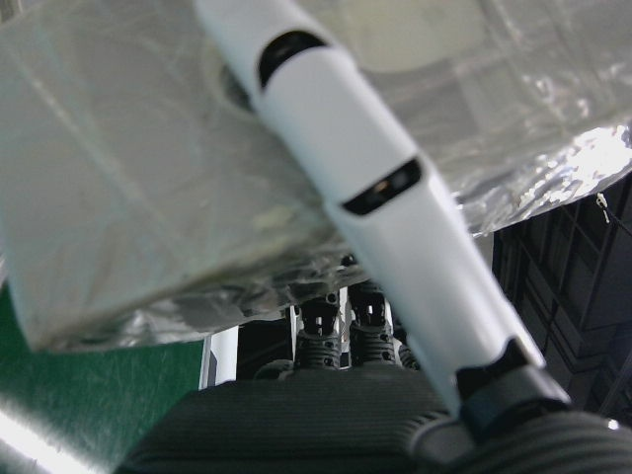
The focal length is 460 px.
**How much farther from the viewer is the spot at pixel (122, 170) than the spot at pixel (441, 336), in centimeters? Answer in JSON.**
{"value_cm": 3.6}

**Let me know the depth of the spot at pixel (362, 296). Give it in centimeters. Answer in JSON.**
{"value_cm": 19.4}

**What's the camera's distance to the spot at pixel (138, 157), in centimeters? Answer in JSON.**
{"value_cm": 11.3}

**Give me the range from the camera to the spot at pixel (467, 109). Give it in centimeters. Answer in JSON.**
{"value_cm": 11.0}

**What's the distance from my viewpoint to the spot at pixel (300, 86), in centimeters? Answer in JSON.**
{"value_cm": 8.5}

**How far is the spot at pixel (290, 271) from where the picture was taken, in centimeters? Answer in JSON.**
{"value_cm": 11.6}

